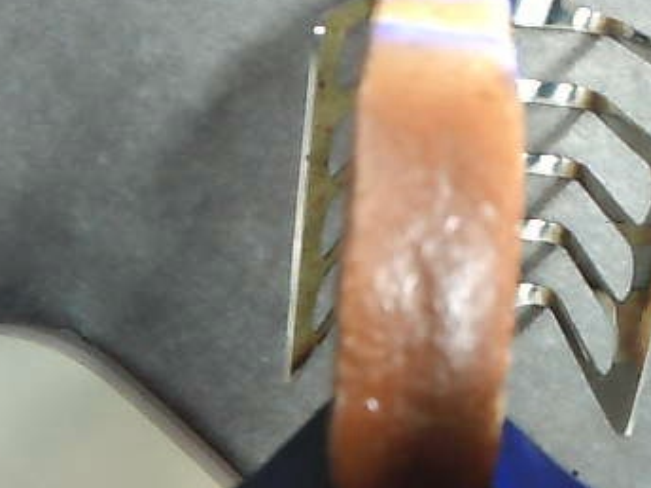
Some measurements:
the point at (25,354) depth: 0.236 m
distant one of the point at (341,434), the point at (135,76): the point at (135,76)
range to the point at (59,188): 0.250 m
range to the point at (139,93): 0.235 m
the point at (135,165) distance from lens: 0.243 m
